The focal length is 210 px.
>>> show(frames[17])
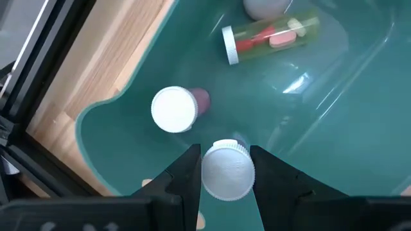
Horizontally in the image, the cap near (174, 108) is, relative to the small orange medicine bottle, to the left.
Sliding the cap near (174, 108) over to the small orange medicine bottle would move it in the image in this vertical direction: up.
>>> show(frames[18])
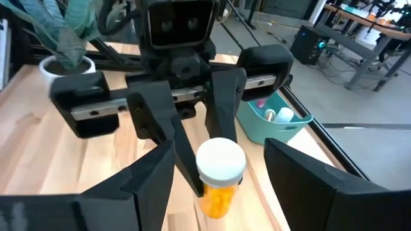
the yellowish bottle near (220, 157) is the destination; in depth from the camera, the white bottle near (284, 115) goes closer
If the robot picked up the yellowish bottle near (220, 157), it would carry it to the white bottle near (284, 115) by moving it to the right in the frame.
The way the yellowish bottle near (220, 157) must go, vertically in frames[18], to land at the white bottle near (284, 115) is up.
